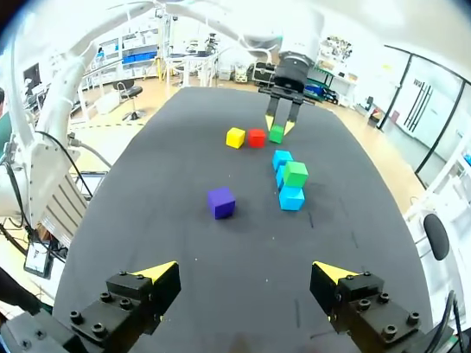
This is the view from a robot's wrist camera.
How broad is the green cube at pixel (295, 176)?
around 3.6 cm

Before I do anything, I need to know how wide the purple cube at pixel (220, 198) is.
around 3.5 cm

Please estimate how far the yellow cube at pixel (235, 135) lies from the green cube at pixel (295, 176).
around 16.6 cm

